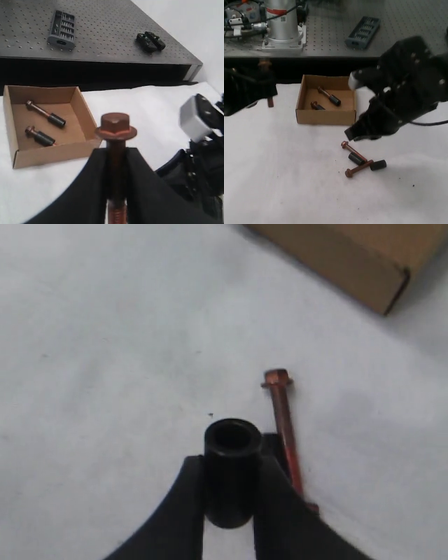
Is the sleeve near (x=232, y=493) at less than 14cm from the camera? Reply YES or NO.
YES.

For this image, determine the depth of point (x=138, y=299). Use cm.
Point (x=138, y=299) lies at roughly 22.9cm from the camera.

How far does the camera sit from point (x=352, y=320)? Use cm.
Relative to the camera, point (x=352, y=320) sits at a depth of 20.3cm.

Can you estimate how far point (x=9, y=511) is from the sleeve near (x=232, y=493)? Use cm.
The 3D distance between the sleeve near (x=232, y=493) and point (x=9, y=511) comes to 19.9cm.

